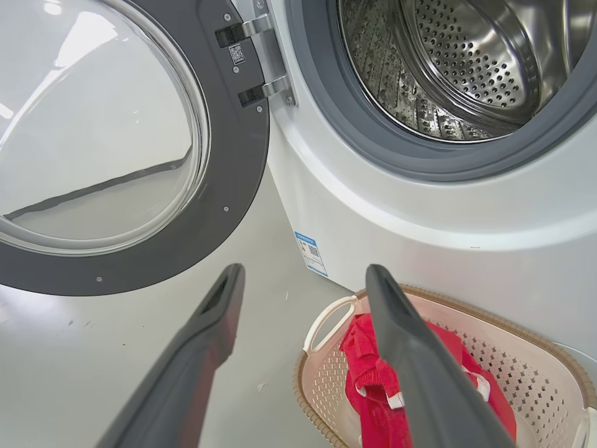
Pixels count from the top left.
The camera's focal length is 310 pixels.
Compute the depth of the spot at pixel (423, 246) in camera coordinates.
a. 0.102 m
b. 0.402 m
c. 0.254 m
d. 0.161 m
b
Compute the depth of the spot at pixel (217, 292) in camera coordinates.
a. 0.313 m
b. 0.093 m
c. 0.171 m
b
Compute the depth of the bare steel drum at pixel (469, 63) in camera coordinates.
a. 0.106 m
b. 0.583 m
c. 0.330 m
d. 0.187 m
b
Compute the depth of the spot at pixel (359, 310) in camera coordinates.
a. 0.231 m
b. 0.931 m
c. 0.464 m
c
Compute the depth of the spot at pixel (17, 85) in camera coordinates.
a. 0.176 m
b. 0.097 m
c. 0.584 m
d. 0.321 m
d
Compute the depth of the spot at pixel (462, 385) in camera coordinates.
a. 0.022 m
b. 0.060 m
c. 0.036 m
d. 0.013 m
b
